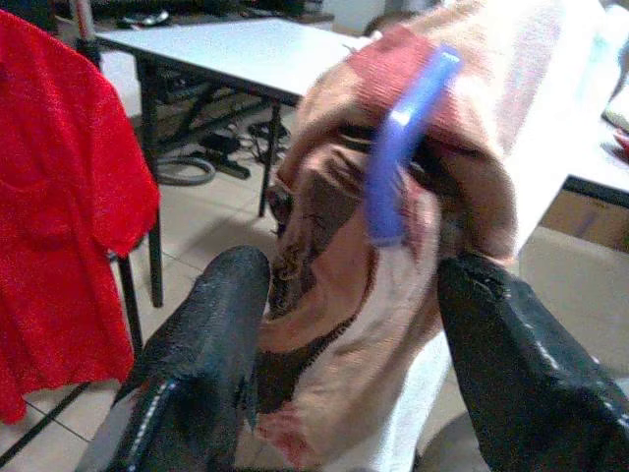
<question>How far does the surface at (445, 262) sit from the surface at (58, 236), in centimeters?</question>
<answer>roughly 58.1 centimetres</answer>
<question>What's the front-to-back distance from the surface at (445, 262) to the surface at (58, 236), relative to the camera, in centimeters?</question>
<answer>by 44.4 centimetres</answer>
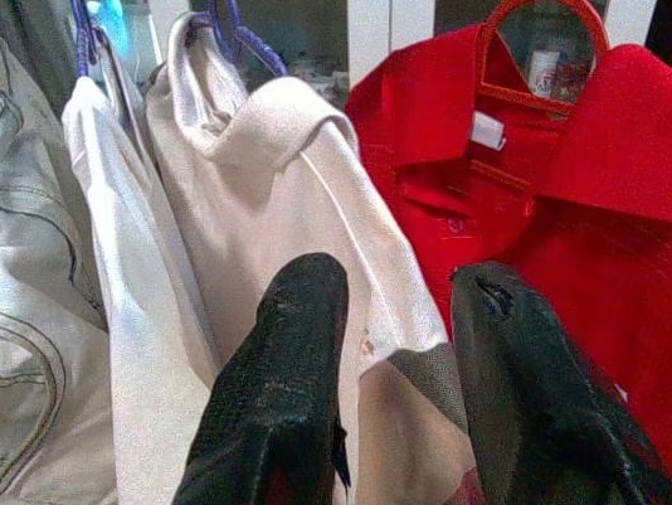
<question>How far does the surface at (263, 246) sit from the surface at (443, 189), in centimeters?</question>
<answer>roughly 15.5 centimetres</answer>
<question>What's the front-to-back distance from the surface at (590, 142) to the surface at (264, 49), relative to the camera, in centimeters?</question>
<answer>by 3.7 centimetres</answer>
